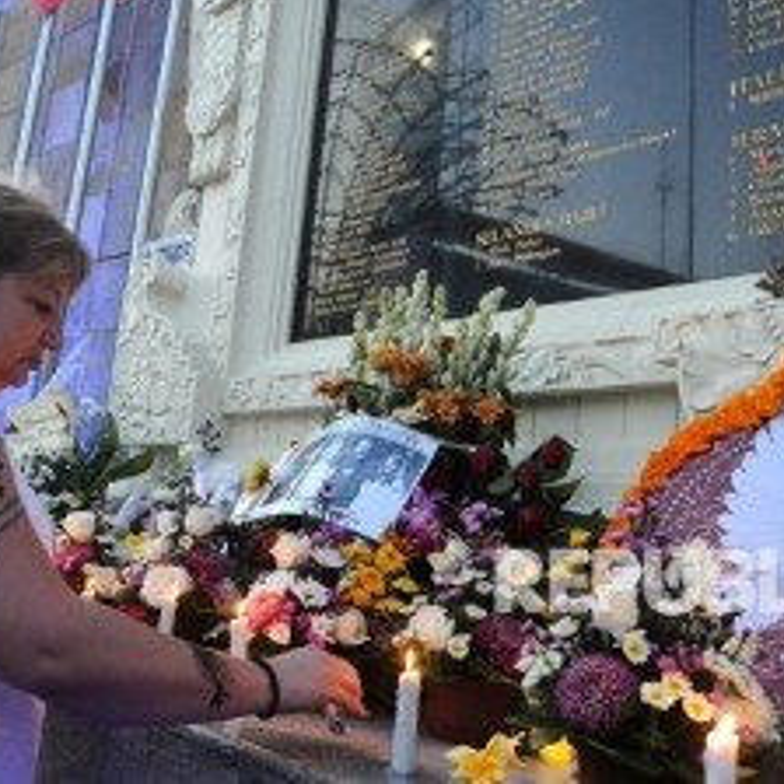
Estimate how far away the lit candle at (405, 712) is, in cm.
198.9
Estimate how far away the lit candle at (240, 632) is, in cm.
223.0
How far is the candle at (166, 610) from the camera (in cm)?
264.5
